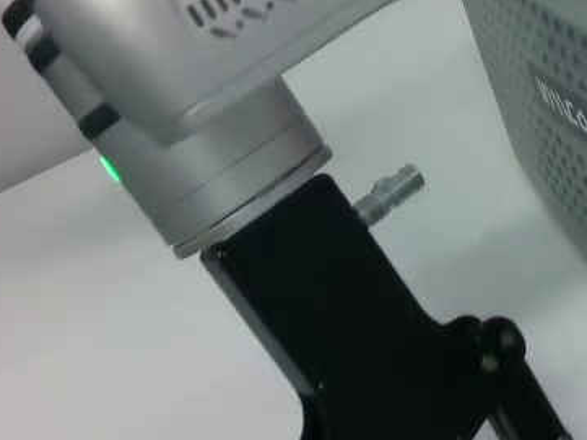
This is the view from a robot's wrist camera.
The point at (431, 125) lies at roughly 62cm from the camera.
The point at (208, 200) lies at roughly 27cm from the camera.
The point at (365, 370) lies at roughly 28cm from the camera.
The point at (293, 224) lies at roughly 28cm from the camera.
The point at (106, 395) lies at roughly 53cm from the camera.
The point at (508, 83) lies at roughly 45cm from the camera.
